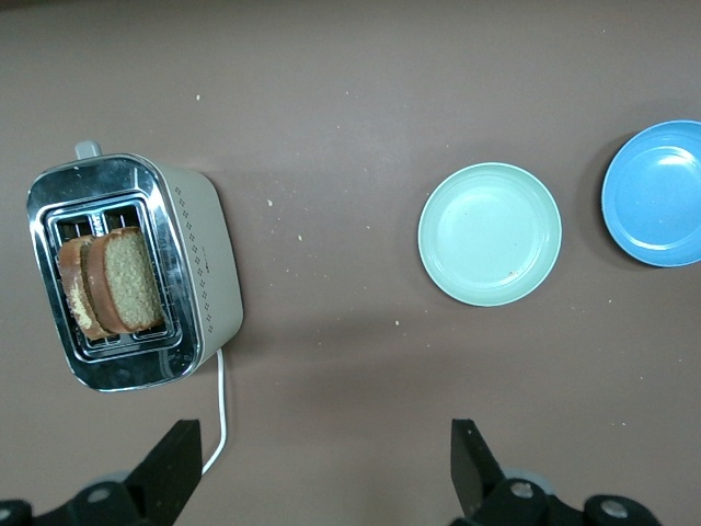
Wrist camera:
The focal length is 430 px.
between the mint-green plate at pixel (490, 227) and the slice, the smaller one irl is the slice.
compared to the mint-green plate at pixel (490, 227), the blue plate at pixel (651, 194) is more to the right in this shot.
to get centred horizontally in the frame, the toaster needs to go right.
In this photo, the way the slice must go, left or right, to reach the mint-green plate at pixel (490, 227) is right.
the on-screen vertical direction for getting the slice to the toaster is up
